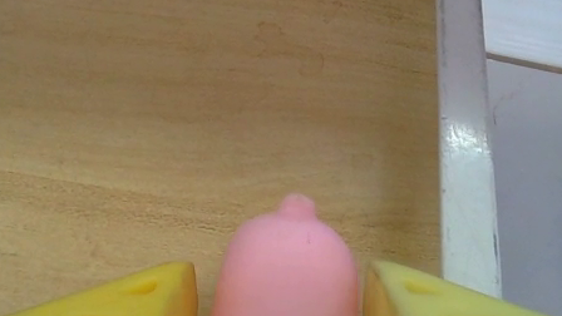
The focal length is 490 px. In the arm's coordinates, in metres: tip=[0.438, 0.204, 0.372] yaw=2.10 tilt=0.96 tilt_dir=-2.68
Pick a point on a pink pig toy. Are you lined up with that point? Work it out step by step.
Pink pig toy: at (289, 304)
Going straight down, the gripper lands at: (281, 285)
Error right in the picture ≈ 0.001 m
Error up in the picture ≈ -0.004 m
Picture right, in the arm's axes = (cos(yaw), sin(yaw)) = (cos(2.10), sin(2.10)) = (-0.505, 0.863)
Picture up, in the arm's axes = (-sin(yaw), cos(yaw)) = (-0.863, -0.505)
Move = error right * picture right + error up * picture up = 0.001 * (-0.505, 0.863) + (-0.004) * (-0.863, -0.505) = (0.003, 0.003) m
Target = tip + move = (0.438, 0.204) + (0.003, 0.003) = (0.441, 0.207) m
Distance to move = sqrt(0.003^2 + 0.003^2) = 0.004 m
Lined up (within 0.02 m)? 0.004 < 0.02, so yes
